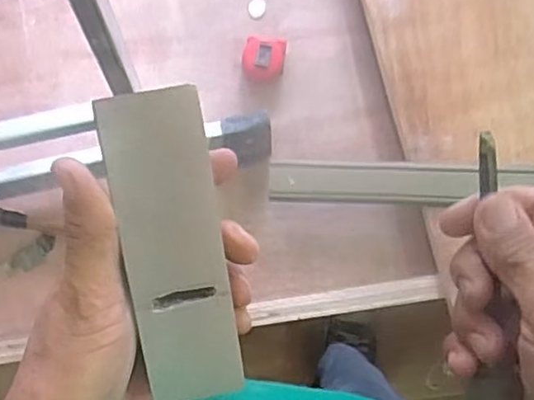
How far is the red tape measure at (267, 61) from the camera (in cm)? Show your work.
Edge pixels: (261, 36), (261, 82)
True size: about 6.9 cm
Size in the image = 82 - 36 = 46 px
Focal length: about 630 px
Distance = focal length * true size / size in the image = 630 * 6.9 / 46 = 94.5 cm
